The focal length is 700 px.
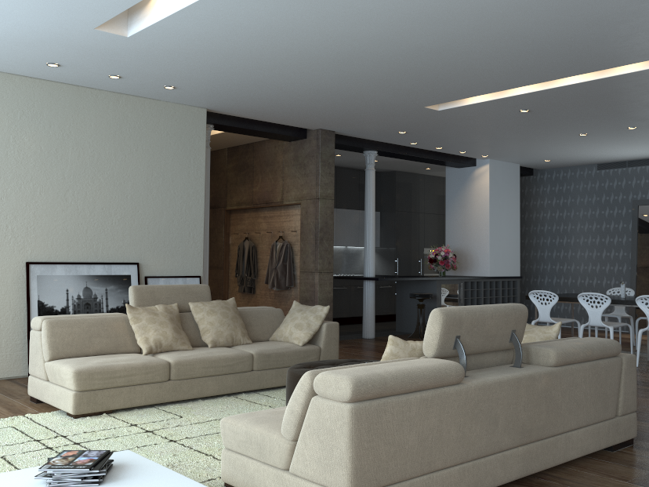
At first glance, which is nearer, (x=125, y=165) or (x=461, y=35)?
(x=461, y=35)

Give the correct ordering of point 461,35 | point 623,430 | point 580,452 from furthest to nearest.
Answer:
point 461,35
point 623,430
point 580,452

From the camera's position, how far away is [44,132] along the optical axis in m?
7.17

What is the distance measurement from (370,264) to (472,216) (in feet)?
8.60

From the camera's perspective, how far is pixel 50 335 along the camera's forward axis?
5.60m

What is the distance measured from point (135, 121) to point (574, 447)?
5785 millimetres

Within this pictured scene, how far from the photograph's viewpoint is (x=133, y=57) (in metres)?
6.32

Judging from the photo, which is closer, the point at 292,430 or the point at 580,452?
the point at 292,430

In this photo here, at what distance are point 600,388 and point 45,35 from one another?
16.4 ft

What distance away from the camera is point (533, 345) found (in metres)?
4.05

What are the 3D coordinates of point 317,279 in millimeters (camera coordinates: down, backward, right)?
(489, -9487, -88)

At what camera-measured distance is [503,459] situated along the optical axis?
11.7 feet

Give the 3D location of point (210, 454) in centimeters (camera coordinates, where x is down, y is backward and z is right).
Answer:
(126, -423, -68)

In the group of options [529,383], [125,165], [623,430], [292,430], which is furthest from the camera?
[125,165]

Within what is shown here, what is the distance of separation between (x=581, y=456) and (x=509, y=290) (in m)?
8.52

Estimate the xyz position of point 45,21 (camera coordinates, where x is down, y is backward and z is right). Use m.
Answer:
(-1.71, -5.40, -2.15)

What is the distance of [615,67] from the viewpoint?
6563mm

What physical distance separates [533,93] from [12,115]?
5353 mm

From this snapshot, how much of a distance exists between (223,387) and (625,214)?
28.8 feet

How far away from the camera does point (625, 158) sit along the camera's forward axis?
38.3 feet

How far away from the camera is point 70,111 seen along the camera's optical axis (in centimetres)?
734

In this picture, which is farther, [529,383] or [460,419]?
[529,383]

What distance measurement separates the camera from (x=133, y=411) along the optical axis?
17.8 feet
